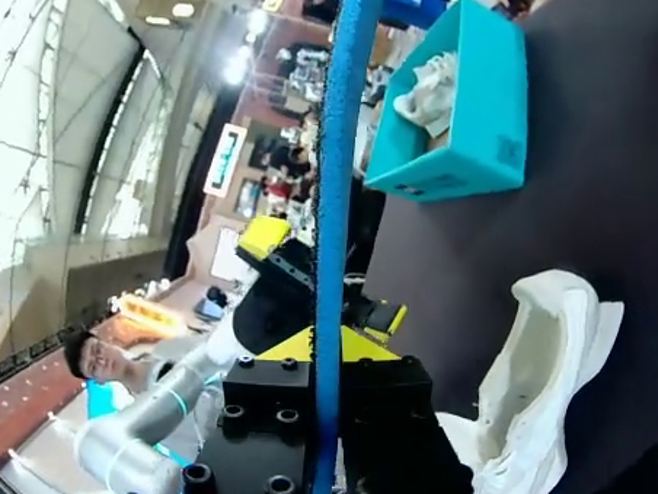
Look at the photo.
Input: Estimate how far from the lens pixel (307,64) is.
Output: Roughly 3862 mm
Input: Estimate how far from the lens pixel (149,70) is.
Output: Roughly 5245 mm
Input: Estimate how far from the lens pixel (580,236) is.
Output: Roughly 261 mm
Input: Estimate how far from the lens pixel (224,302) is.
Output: Roughly 3246 mm
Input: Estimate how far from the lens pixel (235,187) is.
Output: Roughly 7136 mm
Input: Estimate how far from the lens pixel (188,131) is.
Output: Roughly 6660 mm
